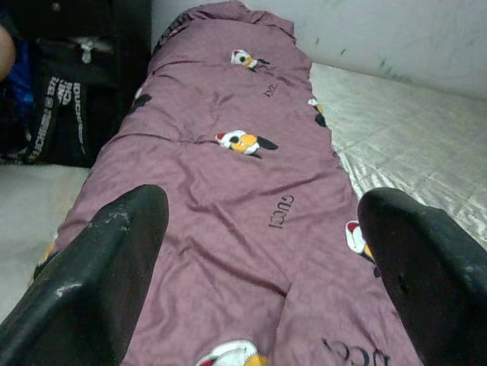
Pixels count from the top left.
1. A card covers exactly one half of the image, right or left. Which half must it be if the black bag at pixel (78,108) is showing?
Right
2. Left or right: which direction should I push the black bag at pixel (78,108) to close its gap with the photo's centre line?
Right
